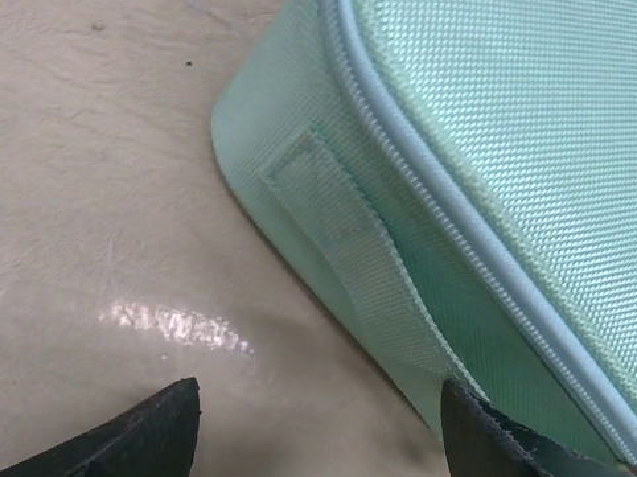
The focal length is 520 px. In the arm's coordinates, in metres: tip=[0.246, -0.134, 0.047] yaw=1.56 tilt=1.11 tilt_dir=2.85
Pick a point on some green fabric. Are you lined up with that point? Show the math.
Green fabric: at (578, 109)
Where the gripper would land if lowered vertically: (272, 396)
Offset right in the picture ≈ 0.042 m
Offset up in the picture ≈ 0.069 m
Picture right, in the arm's axes = (cos(yaw), sin(yaw)) = (cos(1.56), sin(1.56)) = (0.011, 1.000)
Picture up, in the arm's axes = (-sin(yaw), cos(yaw)) = (-1.000, 0.011)
Move = offset right · picture right + offset up · picture up = 0.042 · (0.011, 1.000) + 0.069 · (-1.000, 0.011) = (-0.069, 0.043) m
Target = tip + move = (0.246, -0.134) + (-0.069, 0.043) = (0.177, -0.091) m
Length of the move = √((-0.069)² + 0.043²) = 0.081 m
Lined up (within 0.02 m)? 0.081 ≥ 0.02, so no
